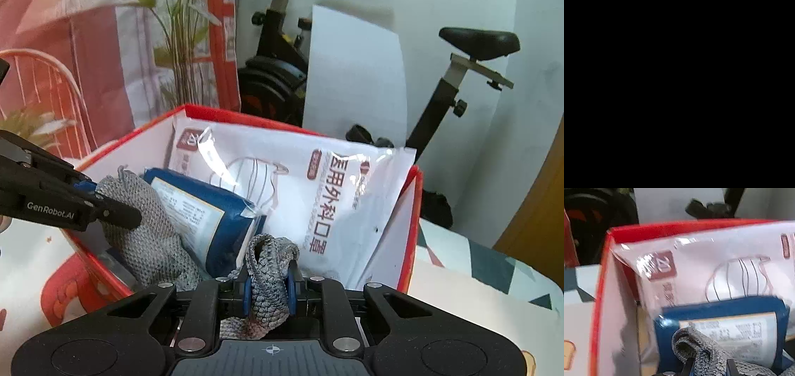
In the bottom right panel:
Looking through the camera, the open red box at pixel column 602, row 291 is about 19 cm away.
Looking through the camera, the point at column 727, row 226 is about 27 cm away.
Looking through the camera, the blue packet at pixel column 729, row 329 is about 20 cm away.
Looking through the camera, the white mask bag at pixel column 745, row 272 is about 26 cm away.
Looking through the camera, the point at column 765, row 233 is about 26 cm away.
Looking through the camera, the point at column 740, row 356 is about 20 cm away.
